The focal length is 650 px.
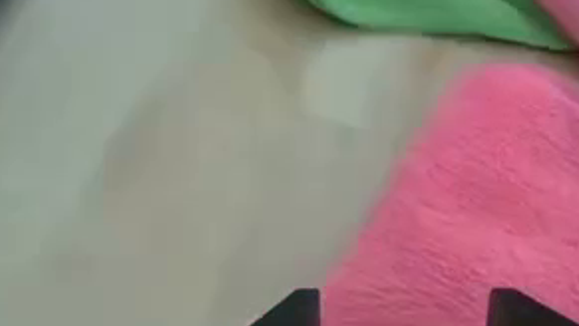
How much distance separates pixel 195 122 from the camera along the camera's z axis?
0.22m

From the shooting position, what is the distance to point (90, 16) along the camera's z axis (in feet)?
0.78

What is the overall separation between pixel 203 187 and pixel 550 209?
0.340 feet

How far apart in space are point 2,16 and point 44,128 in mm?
49

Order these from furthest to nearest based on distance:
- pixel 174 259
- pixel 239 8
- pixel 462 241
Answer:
pixel 239 8 > pixel 174 259 > pixel 462 241

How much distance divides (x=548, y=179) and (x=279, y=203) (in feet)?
0.27

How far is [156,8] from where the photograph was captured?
24.8 centimetres

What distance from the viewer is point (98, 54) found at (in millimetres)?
228

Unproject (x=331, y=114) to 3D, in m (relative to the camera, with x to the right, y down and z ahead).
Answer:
(0.016, -0.018, 0.238)

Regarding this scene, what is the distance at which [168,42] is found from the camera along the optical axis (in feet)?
0.78

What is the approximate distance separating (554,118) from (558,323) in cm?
11.0

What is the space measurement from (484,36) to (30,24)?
0.19 metres

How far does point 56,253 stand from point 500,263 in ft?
0.39

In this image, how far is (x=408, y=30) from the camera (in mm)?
275

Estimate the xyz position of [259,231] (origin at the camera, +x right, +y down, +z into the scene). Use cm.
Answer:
(-0.9, 2.1, 20.0)

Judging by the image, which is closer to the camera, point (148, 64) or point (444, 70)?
point (148, 64)

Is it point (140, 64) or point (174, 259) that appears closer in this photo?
point (174, 259)

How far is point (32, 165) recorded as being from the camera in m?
0.20

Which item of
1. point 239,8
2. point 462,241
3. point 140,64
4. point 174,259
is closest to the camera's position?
point 462,241

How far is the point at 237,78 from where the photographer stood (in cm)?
23.7

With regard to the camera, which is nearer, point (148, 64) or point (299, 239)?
point (299, 239)

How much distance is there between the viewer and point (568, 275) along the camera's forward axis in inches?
6.25

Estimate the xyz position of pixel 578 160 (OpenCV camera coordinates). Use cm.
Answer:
(8.2, -0.1, 17.5)
